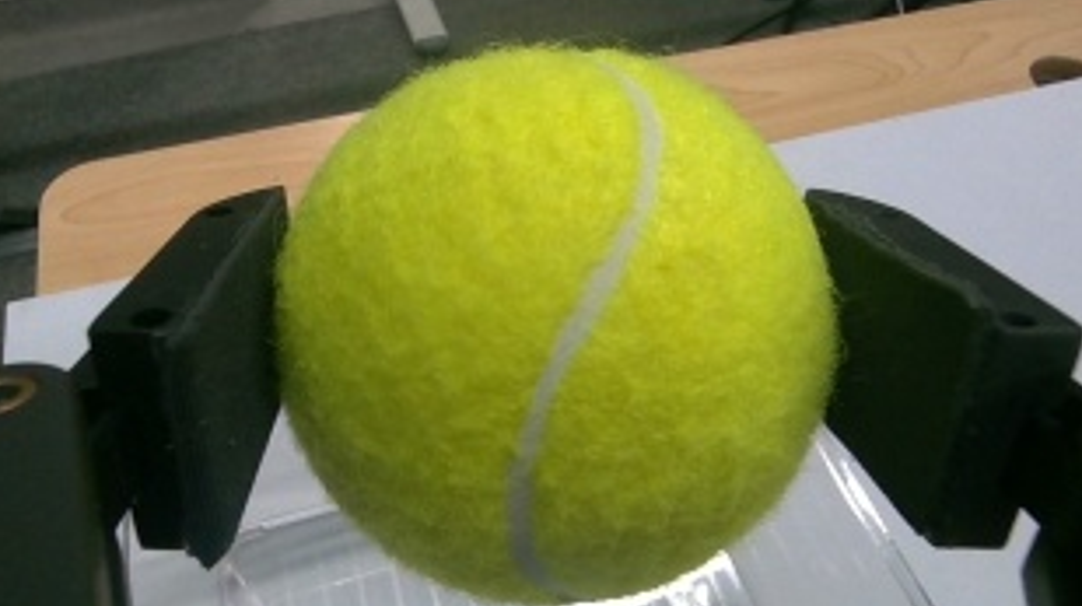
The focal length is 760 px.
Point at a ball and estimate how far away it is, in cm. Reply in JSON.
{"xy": [558, 324], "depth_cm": 7.7}
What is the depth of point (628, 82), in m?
0.088
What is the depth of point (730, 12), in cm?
168.8
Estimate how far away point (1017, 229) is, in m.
0.327
